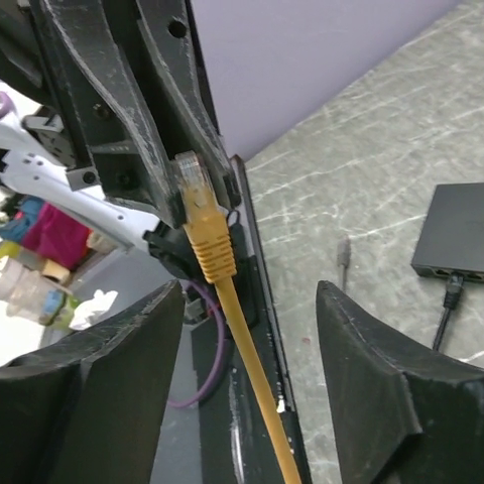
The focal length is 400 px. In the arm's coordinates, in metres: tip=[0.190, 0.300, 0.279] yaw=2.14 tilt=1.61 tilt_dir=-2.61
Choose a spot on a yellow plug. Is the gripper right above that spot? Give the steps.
Yellow plug: at (207, 226)
Where the gripper would land: (248, 289)
Error right in the image: about 0.004 m
Error up in the image: about 0.008 m
Image right, in the arm's axes = (cos(yaw), sin(yaw)) = (cos(2.14), sin(2.14)) = (-0.539, 0.842)
Image up, in the arm's axes = (-sin(yaw), cos(yaw)) = (-0.842, -0.539)
Move = error right * image right + error up * image up = 0.004 * (-0.539, 0.842) + 0.008 * (-0.842, -0.539) = (-0.009, -0.001) m
New position = tip + move = (0.190, 0.300) + (-0.009, -0.001) = (0.181, 0.299) m
Distance to move = sqrt((-0.009)^2 + (-0.001)^2) = 0.009 m
Lined up (within 0.02 m)? 0.009 < 0.02, so yes
